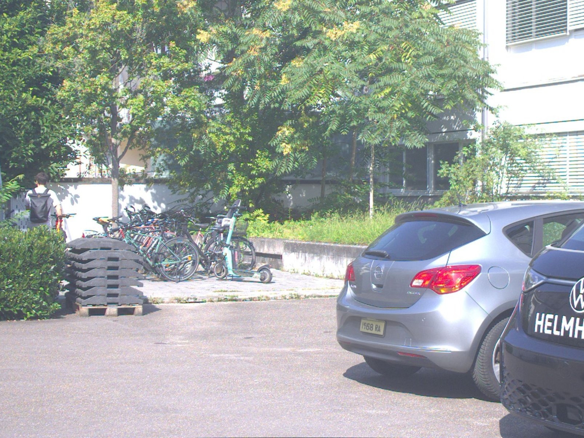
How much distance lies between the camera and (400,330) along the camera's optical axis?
30.6 ft

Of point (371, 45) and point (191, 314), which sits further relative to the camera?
point (371, 45)

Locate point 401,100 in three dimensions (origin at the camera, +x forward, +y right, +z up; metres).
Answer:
(22.50, 1.96, 2.12)

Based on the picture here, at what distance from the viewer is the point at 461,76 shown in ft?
75.0

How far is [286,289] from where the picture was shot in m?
19.0

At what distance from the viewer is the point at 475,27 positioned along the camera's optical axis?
90.3 ft

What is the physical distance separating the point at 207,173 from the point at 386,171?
4495 millimetres

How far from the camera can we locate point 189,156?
1028 inches

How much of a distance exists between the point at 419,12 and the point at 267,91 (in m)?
3.43

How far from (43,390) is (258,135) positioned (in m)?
15.6

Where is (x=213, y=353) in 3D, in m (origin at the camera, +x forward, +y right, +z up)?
(12.51, -0.79, -1.34)

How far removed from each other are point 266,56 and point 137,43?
128 inches

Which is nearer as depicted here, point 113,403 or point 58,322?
point 113,403

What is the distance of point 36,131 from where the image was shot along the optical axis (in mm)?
27603

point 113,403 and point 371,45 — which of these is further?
point 371,45

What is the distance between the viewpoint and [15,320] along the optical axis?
15.3m

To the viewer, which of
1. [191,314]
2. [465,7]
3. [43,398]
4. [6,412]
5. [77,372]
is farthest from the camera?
[465,7]

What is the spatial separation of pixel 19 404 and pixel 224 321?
6.53 metres

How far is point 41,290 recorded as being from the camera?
15.3 m

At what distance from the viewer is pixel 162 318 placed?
1596 centimetres

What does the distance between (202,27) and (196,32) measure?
36.9 inches

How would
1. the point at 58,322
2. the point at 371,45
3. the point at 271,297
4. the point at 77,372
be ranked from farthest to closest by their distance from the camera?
the point at 371,45 → the point at 271,297 → the point at 58,322 → the point at 77,372

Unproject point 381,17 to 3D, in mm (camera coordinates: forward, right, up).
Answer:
(24539, 1754, 3931)
